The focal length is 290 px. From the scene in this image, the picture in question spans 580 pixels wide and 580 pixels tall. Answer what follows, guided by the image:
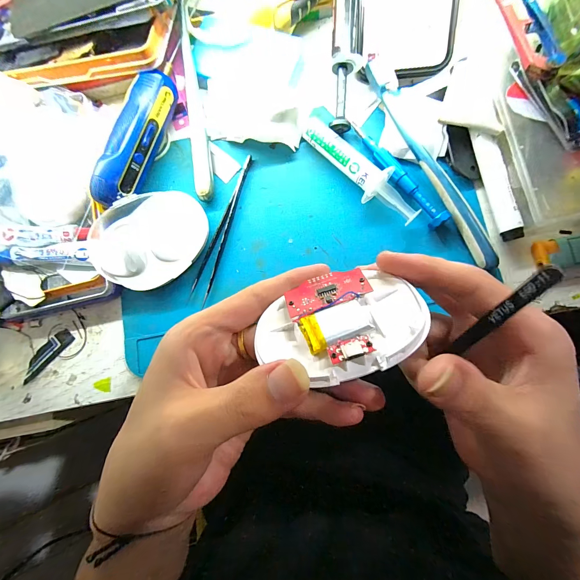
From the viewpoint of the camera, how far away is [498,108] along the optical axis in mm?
212

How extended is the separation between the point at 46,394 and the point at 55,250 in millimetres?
120

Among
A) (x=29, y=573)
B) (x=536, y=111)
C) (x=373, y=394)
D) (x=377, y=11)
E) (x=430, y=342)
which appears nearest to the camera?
(x=373, y=394)

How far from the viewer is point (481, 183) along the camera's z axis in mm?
226

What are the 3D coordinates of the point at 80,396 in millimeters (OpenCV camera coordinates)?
(-170, 86, 238)

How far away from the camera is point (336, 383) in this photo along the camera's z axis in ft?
0.413

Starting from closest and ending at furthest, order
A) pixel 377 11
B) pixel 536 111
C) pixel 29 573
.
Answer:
pixel 536 111
pixel 377 11
pixel 29 573

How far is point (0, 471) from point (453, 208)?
81.6 centimetres

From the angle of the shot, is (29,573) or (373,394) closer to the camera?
(373,394)

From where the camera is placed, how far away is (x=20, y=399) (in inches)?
9.69

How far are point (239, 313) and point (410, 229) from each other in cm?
15.2

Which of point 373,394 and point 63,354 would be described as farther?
point 63,354

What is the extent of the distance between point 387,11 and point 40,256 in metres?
0.338

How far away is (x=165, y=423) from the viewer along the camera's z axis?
0.419ft

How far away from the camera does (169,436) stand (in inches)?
4.95

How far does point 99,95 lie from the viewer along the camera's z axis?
268mm

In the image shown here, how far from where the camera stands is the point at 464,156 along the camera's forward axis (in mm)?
227

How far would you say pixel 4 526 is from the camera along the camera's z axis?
0.524m

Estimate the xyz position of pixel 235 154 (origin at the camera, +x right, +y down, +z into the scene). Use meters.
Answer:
(-0.047, -0.117, 0.253)

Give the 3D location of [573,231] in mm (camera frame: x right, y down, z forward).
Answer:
(214, -44, 221)

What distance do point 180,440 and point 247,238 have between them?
0.158 meters

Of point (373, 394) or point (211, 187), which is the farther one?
point (211, 187)

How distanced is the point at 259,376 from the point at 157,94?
238mm
